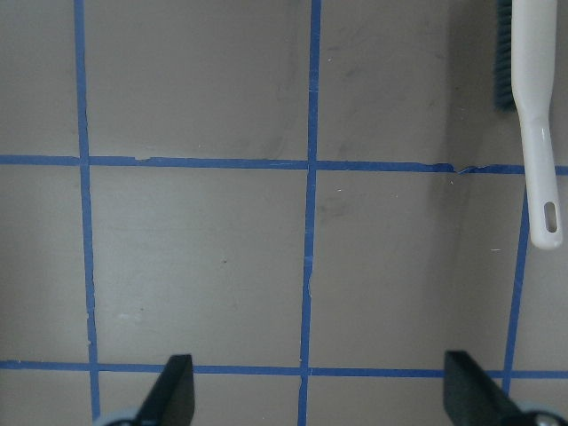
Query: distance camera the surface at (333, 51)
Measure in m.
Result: 0.424 meters
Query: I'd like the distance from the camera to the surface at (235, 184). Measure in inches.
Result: 17.5 inches
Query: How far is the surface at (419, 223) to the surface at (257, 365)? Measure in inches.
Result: 9.7 inches
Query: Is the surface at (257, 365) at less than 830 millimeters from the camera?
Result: yes
